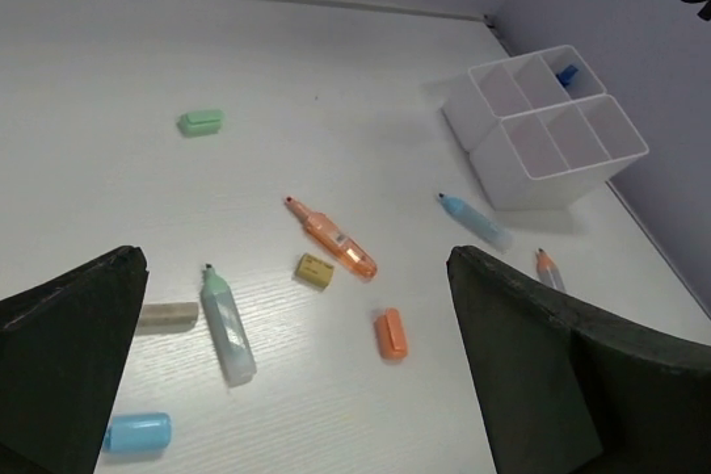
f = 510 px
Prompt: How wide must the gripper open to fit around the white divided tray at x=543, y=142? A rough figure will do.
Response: 0.20 m

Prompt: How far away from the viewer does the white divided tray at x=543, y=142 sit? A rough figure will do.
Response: 0.63 m

